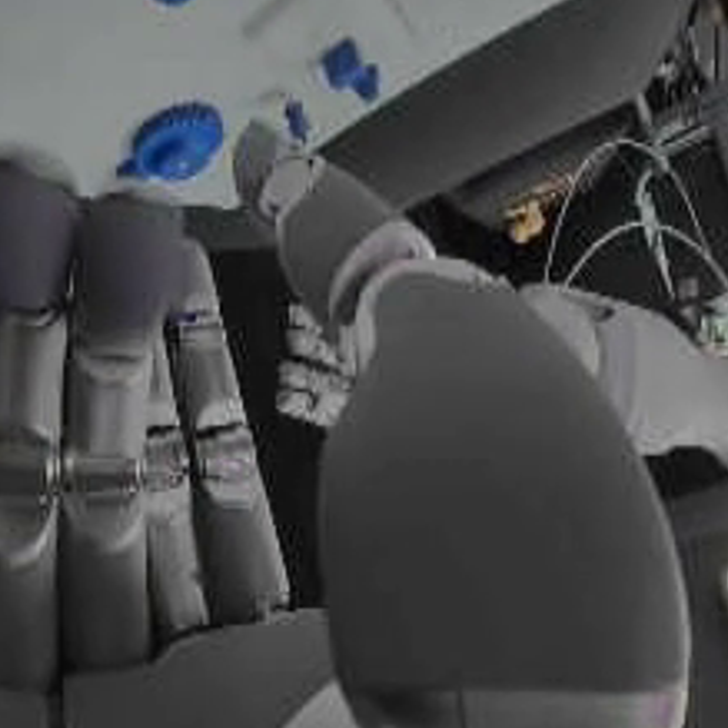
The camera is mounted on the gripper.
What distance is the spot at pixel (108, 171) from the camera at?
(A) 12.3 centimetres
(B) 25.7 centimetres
B

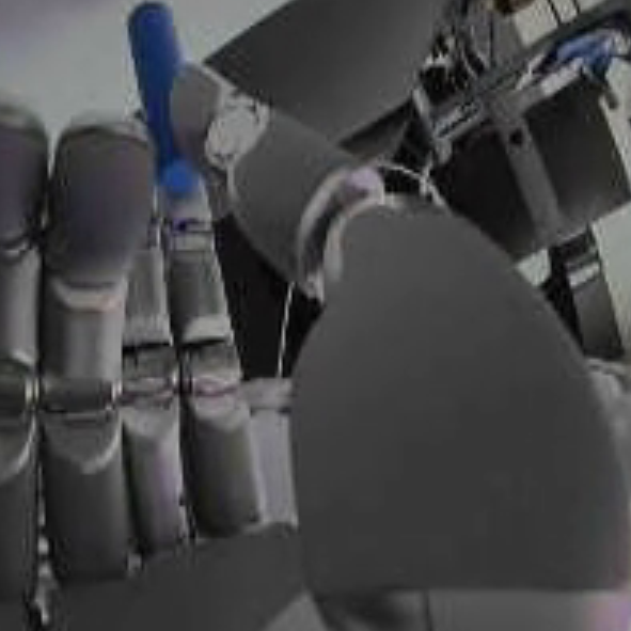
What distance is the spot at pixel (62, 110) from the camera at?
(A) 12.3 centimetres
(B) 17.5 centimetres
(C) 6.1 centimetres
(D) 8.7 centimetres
B

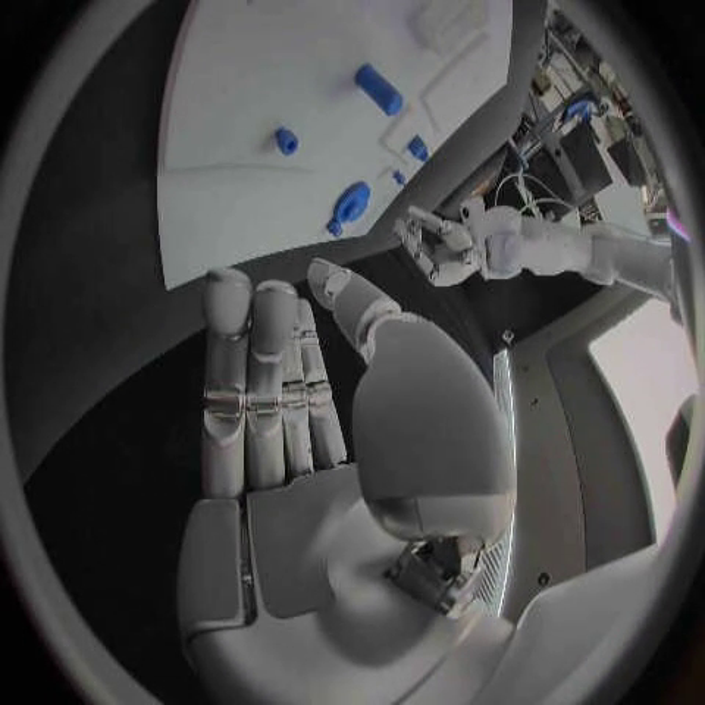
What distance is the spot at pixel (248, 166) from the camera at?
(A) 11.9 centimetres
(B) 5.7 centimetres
A

